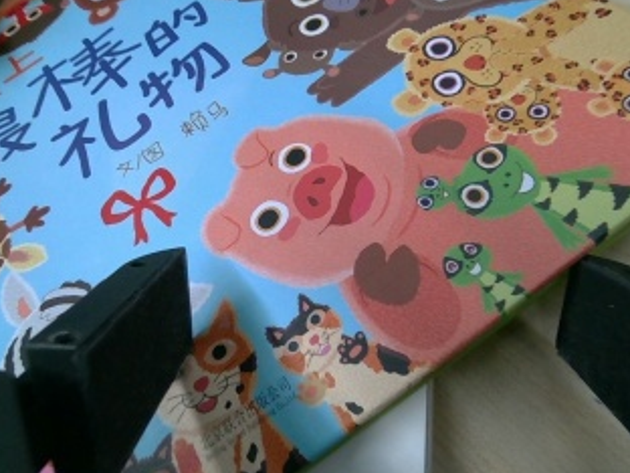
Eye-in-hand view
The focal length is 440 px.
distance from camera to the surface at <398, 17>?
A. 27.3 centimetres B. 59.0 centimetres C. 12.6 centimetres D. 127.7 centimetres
C
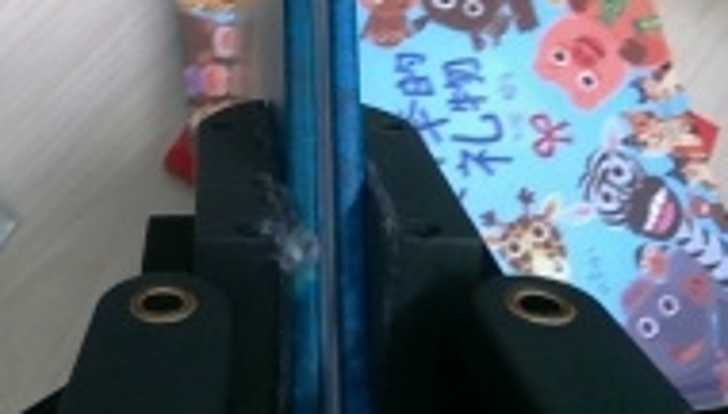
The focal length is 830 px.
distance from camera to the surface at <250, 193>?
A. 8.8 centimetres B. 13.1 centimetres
A
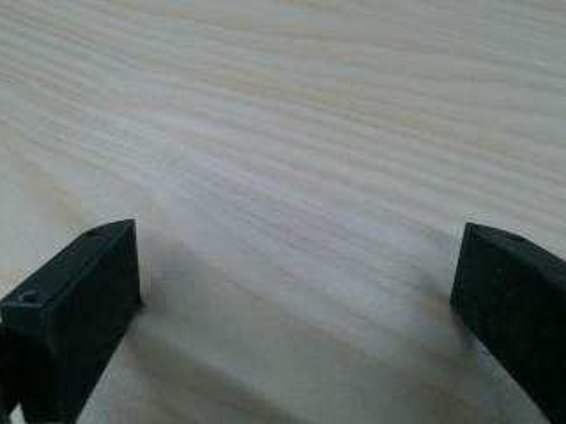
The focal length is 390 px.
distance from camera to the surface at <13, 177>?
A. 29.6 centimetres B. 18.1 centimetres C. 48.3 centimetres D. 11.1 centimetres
D
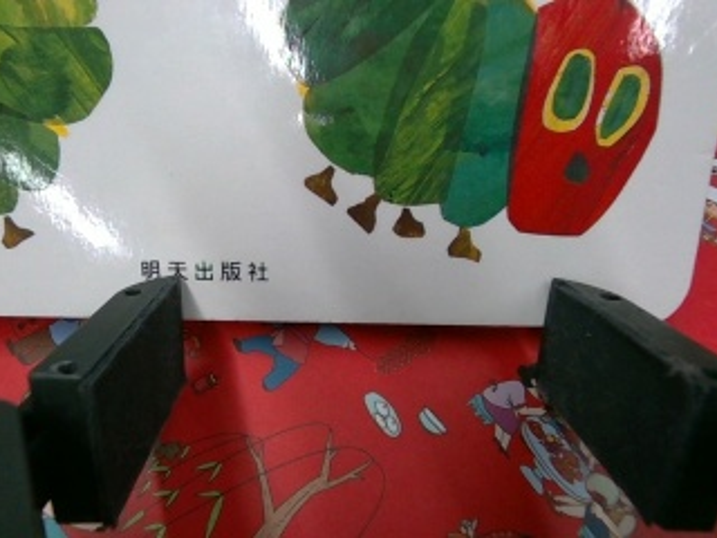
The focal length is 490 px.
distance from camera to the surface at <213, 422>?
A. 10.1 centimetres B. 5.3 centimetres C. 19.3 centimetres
A
